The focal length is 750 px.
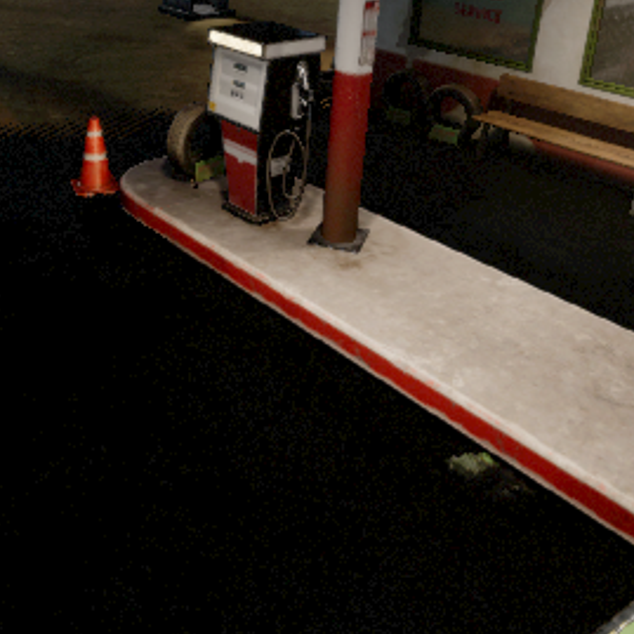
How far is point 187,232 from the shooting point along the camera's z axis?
5963 millimetres

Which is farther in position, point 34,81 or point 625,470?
point 34,81

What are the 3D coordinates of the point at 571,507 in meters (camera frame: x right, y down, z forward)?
(1.26, 0.89, 4.14)

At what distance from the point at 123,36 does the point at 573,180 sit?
27.8 ft

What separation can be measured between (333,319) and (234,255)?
3.44 feet

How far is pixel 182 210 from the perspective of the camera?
6.23 metres

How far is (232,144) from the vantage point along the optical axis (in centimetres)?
593

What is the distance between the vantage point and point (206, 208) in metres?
6.31

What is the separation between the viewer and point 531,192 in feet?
25.2

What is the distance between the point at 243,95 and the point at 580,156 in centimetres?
431

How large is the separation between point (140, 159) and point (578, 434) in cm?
519

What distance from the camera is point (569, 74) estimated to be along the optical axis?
310 inches

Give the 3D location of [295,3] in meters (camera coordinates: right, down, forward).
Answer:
(-0.49, -7.47, 16.90)

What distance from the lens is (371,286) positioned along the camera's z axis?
17.8 ft

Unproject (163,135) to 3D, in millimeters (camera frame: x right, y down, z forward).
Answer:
(-1765, -2089, 8364)

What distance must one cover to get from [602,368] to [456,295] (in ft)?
3.45

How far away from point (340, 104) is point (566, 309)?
2.11 m

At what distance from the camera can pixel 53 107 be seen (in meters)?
8.95

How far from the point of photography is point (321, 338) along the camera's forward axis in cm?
517
